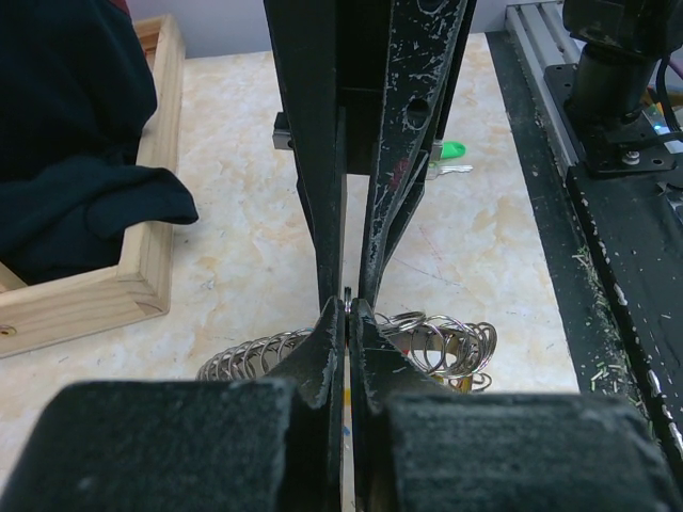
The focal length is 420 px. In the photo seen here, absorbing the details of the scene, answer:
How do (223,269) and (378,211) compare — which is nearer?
(378,211)

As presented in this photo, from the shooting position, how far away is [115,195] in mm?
329

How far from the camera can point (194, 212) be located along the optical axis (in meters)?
0.35

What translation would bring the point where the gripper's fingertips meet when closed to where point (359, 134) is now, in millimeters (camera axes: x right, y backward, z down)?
(3, 4, -62)

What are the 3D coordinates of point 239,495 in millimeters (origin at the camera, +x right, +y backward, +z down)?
(-7, -29, 17)

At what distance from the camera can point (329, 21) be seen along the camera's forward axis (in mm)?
122

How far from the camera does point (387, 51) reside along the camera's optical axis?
12.6 cm

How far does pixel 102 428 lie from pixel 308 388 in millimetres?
45

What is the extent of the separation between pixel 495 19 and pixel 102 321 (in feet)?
2.20

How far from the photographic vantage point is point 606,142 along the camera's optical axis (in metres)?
0.38

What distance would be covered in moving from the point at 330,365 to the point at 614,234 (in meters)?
0.32

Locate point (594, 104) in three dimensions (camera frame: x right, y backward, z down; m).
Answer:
(0.232, -0.386, -0.143)

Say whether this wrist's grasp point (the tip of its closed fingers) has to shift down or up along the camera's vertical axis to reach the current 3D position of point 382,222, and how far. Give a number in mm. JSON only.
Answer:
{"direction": "up", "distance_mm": 31}

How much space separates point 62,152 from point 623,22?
476mm

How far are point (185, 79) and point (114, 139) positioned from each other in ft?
0.86

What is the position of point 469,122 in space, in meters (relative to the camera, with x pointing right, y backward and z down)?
(0.131, -0.446, -0.145)

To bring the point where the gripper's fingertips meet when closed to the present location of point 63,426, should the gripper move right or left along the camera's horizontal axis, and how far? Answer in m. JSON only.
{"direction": "left", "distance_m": 0.023}

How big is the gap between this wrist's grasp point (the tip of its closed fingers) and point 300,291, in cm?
18.0

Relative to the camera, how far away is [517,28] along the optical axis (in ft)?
1.91

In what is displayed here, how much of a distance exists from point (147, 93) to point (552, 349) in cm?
39.7

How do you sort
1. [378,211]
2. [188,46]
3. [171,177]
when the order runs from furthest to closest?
1. [188,46]
2. [171,177]
3. [378,211]

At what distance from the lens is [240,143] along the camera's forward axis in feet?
1.56

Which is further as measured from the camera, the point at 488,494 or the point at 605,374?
the point at 605,374

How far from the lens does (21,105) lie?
1.055 feet

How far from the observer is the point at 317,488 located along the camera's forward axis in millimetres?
59

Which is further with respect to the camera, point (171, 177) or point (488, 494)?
point (171, 177)

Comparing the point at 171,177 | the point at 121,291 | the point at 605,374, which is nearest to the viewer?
the point at 605,374
